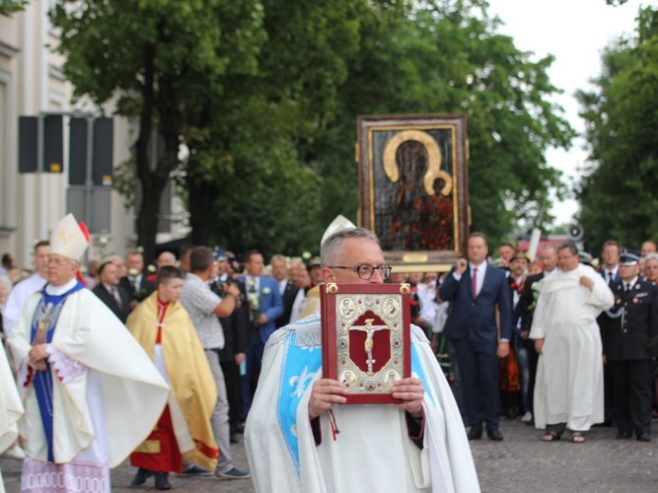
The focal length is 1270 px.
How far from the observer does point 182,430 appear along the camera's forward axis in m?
10.8

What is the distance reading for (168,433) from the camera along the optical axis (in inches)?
423

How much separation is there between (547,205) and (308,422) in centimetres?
4280

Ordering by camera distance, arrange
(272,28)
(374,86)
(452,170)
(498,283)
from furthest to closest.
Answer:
(374,86)
(272,28)
(452,170)
(498,283)

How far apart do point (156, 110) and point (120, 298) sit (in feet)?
48.3

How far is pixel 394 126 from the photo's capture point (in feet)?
63.8

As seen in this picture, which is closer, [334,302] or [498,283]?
[334,302]

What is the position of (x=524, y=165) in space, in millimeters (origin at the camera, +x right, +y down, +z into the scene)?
(6354, -2648, 41475)

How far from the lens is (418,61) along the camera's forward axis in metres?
37.1

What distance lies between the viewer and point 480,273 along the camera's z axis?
13502 mm

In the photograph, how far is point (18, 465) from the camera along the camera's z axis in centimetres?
1241

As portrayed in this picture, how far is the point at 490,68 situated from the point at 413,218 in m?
24.6

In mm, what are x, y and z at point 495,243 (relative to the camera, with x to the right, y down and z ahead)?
(5710, -118, 43659)

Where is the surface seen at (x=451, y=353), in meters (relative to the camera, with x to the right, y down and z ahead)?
(1.32, 1.15, 13.73)

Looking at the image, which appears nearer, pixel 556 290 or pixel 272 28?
pixel 556 290

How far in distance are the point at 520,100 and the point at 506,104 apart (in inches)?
84.1

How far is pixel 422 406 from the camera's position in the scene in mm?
4666

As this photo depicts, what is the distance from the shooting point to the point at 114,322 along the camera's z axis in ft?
30.9

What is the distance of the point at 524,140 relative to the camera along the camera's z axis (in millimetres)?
40787

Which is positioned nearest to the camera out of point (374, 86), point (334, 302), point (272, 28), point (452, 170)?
point (334, 302)

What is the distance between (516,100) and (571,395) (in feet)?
99.0

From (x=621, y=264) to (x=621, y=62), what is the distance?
26.2 m

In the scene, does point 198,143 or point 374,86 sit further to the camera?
point 374,86
